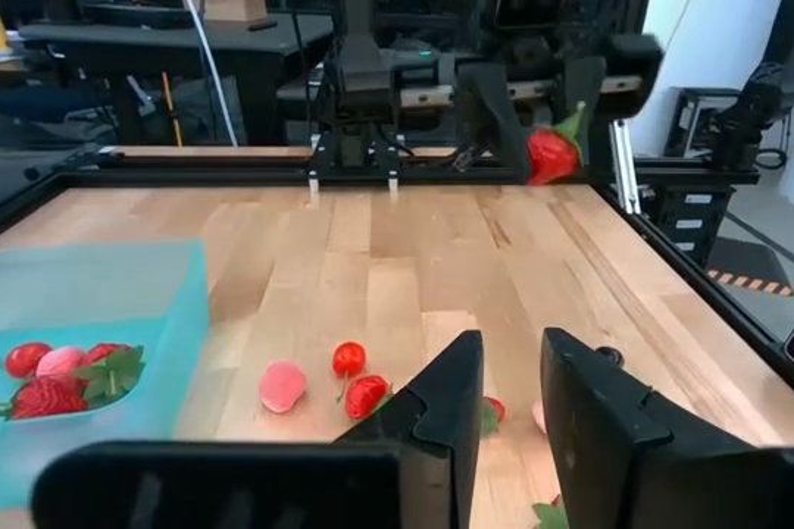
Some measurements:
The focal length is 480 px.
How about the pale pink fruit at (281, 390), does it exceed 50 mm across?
no

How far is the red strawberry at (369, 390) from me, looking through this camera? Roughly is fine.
30 cm

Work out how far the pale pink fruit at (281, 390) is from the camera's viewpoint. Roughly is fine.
31 cm

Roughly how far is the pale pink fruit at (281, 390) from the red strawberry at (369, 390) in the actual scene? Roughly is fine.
6 cm

